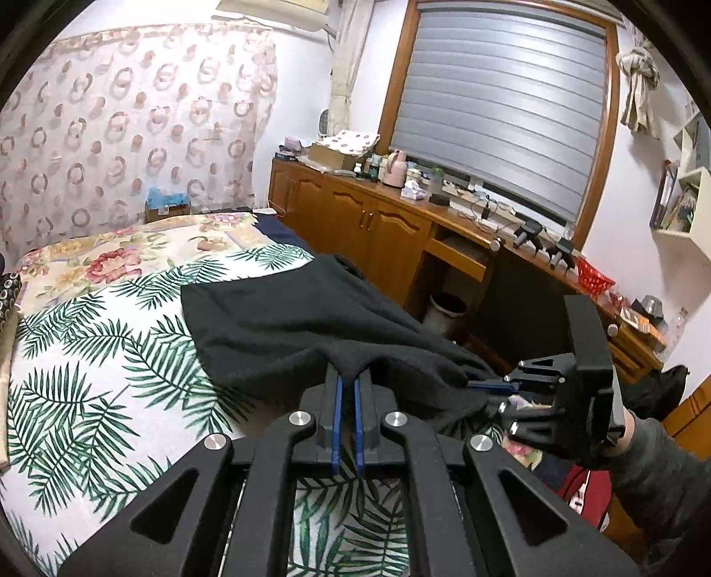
the spot at pixel <415, 292> or the spot at pixel <323, 412> nearer to camera

The spot at pixel <323, 412> is the nearer one.

What is the depth value of the spot at pixel <321, 231>? I need it in meters. A rough figure will do.

About 1.8 m.

Determine whether the spot at pixel <170, 435> is positioned at a distance of less than 0.1 m from the camera.

nope

Which has the larger distance to the camera, the spot at pixel <565, 225> or the spot at pixel <394, 94>?

The spot at pixel <394, 94> is deeper.

